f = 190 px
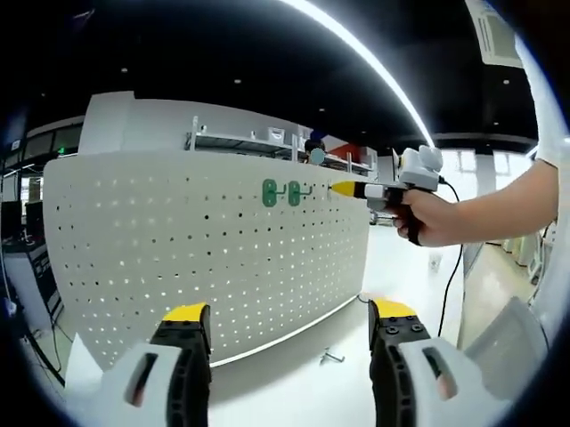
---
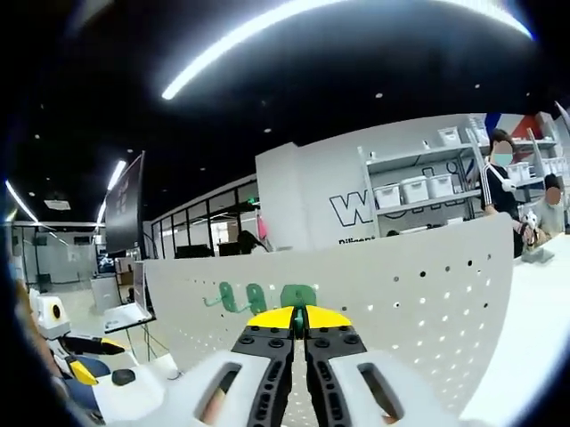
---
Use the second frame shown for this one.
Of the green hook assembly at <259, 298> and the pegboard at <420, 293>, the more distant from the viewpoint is the green hook assembly.
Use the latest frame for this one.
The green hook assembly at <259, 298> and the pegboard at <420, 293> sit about 0.174 m from each other.
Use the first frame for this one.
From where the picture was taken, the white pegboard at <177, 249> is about 0.219 m away.
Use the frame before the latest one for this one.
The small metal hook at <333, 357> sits 0.290 m from the camera.
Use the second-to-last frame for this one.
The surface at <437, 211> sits 0.206 m from the camera.
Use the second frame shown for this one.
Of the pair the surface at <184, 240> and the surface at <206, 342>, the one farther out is the surface at <184, 240>.
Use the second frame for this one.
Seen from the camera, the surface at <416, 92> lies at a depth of 1.722 m.
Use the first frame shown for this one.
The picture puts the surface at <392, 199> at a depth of 0.250 m.
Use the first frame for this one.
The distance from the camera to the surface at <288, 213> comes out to 0.330 m.
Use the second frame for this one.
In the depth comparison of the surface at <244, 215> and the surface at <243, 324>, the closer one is the surface at <243, 324>.
